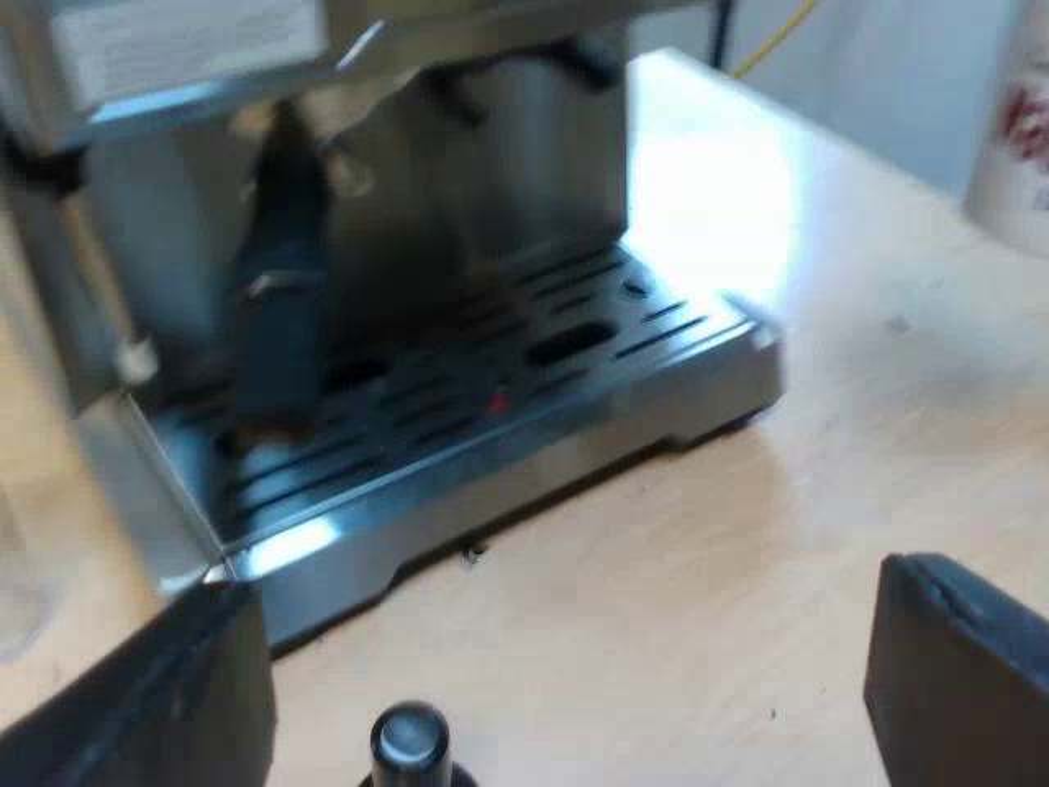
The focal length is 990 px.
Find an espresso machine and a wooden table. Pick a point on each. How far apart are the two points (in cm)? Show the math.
Espresso machine: pixel (492, 148), depth: about 48.4 cm
Wooden table: pixel (787, 541), depth: about 46.8 cm
Offset across the image: about 23.5 cm
Depth offset = 48.4 - 46.8 = 1.6 cm
Straight-line distance = sqrt(offset across the image^2 + depth offset^2) = sqrt(23.5^2 + 1.6^2) = 23.6 cm
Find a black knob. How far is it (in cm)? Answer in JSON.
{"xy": [410, 741], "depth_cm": 30.8}
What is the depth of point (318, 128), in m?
0.329
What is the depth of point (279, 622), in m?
0.388
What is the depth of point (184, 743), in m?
0.094
